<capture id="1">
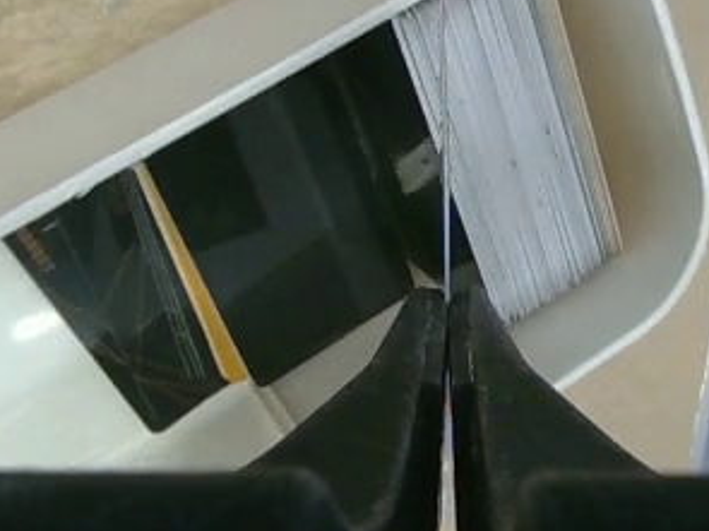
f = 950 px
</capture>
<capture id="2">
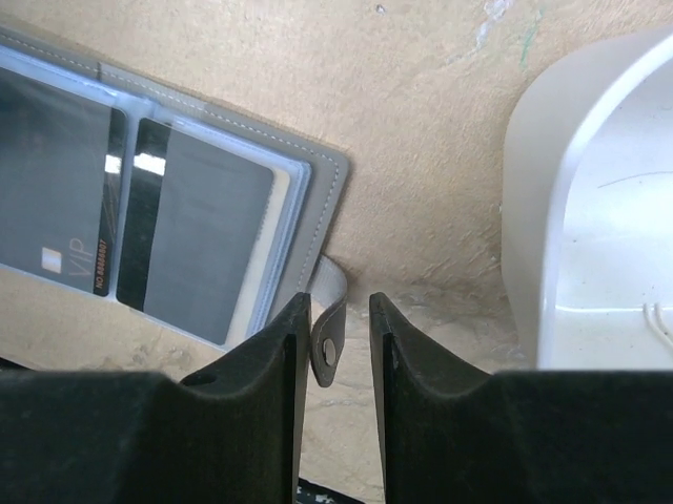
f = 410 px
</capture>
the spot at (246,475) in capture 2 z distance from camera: 6.2 cm
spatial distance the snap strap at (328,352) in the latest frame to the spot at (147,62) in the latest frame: 12.8 cm
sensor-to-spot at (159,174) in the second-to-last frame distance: 23.0 cm
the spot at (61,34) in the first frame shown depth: 23.0 cm
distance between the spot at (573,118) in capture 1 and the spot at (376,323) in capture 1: 7.8 cm
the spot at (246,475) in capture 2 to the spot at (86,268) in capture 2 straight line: 17.4 cm
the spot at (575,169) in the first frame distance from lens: 22.8 cm
